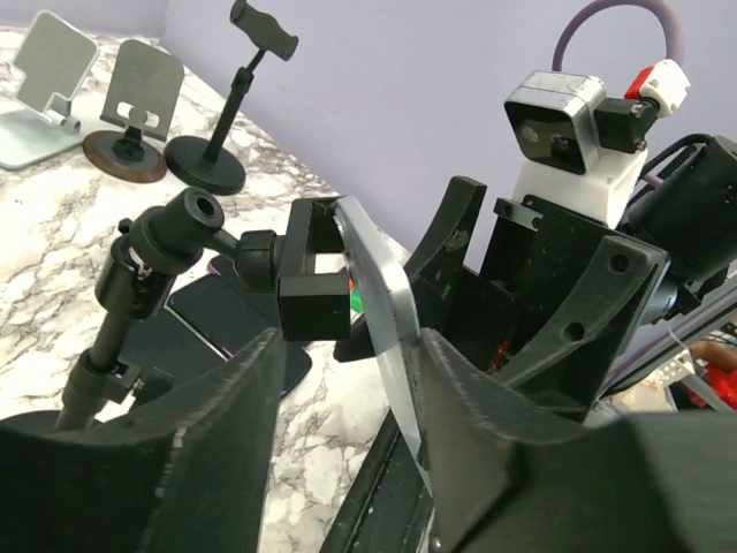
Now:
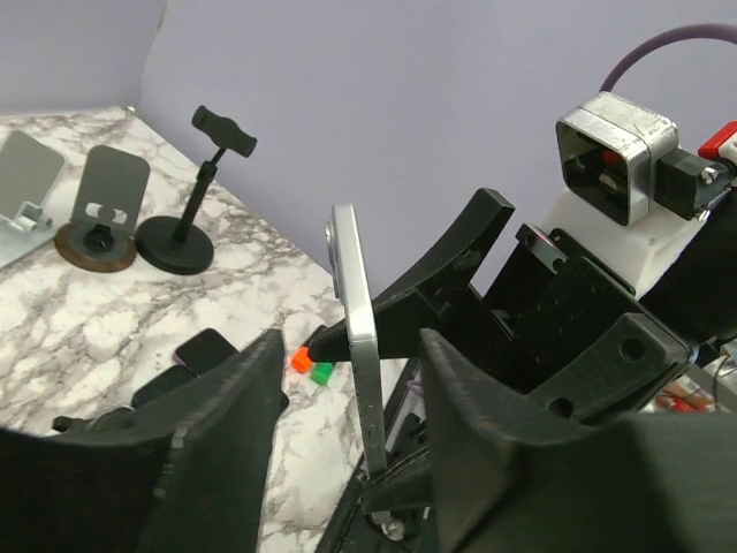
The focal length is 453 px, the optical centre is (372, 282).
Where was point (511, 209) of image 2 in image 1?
moved
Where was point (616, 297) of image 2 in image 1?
moved
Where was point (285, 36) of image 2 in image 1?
out of view
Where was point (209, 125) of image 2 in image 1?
[247, 20]
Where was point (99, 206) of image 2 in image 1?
[131, 107]
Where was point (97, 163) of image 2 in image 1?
[128, 59]
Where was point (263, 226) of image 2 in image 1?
[292, 161]
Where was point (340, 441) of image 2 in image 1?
[380, 366]
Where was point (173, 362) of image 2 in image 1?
[207, 271]
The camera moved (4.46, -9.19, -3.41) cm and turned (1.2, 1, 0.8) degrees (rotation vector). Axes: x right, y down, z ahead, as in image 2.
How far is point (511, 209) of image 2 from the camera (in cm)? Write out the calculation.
Same point in image 1: it moved, so can't triangulate
Depth ≈ 21.5 cm
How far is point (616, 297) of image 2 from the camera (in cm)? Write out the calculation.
Same point in image 1: it moved, so can't triangulate
Depth ≈ 17.6 cm
